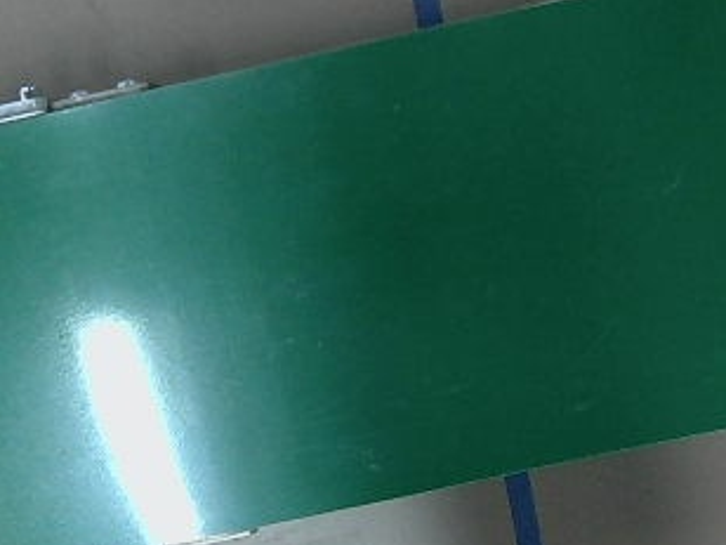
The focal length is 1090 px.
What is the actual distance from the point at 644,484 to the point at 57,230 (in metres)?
0.25

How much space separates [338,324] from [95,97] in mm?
108

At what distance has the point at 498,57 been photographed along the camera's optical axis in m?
0.36

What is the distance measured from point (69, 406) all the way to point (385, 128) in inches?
5.58

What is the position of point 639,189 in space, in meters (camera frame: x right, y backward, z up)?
(0.092, -0.367, 0.027)

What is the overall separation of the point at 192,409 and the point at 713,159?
0.19 metres

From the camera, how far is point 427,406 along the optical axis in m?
0.37

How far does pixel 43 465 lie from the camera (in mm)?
369

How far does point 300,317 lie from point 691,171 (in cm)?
13.8

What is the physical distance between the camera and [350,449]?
1.211 ft

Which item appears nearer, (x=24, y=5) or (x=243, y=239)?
(x=243, y=239)

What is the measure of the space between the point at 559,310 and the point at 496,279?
0.02 metres

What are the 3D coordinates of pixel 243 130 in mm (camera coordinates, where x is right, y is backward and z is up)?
(-39, -362, 46)

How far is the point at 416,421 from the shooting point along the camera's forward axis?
36.9 centimetres

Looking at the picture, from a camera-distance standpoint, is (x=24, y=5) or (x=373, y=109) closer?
(x=373, y=109)

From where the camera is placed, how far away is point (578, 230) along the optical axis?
0.37 metres

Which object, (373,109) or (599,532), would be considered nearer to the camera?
(373,109)

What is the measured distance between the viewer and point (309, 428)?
36.9 centimetres

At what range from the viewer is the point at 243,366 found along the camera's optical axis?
36.8cm

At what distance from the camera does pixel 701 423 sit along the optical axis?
370 mm

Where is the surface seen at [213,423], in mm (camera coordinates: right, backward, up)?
(-51, -369, -51)
